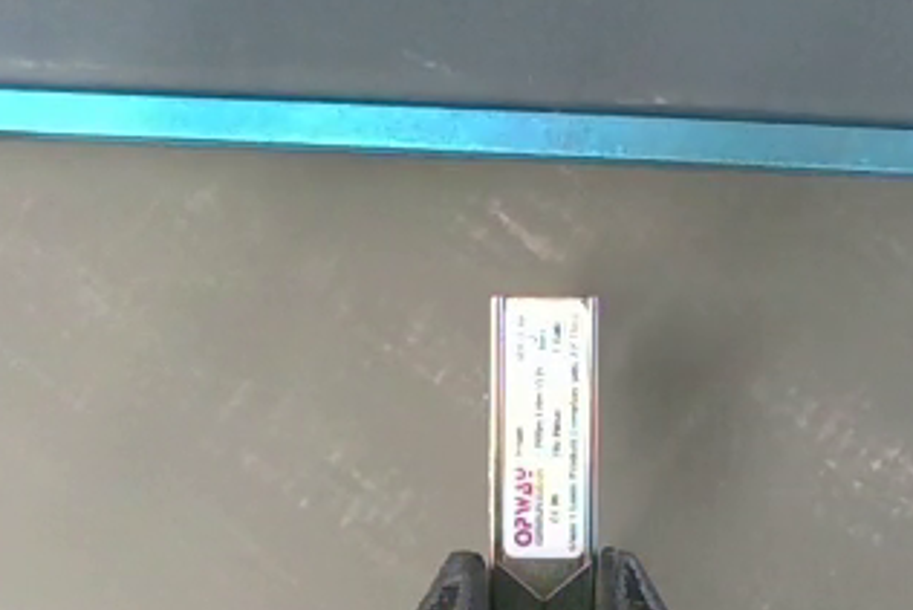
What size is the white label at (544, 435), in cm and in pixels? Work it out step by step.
Actual size ≈ 3.2 cm
Edge pixels: (544, 299), (544, 556)
Apparent size = 556 - 299 = 257 px
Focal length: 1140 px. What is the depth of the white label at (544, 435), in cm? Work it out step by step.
Distance = focal length × actual size / apparent size = 1140 × 3.2 / 257 = 14.2 cm
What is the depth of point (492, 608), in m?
0.132
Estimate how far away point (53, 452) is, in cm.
18.2
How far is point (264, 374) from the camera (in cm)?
17.8
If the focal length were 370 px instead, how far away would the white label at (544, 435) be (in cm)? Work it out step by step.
Distance = focal length × actual size / apparent size = 370 × 3.2 / 257 = 4.6 cm
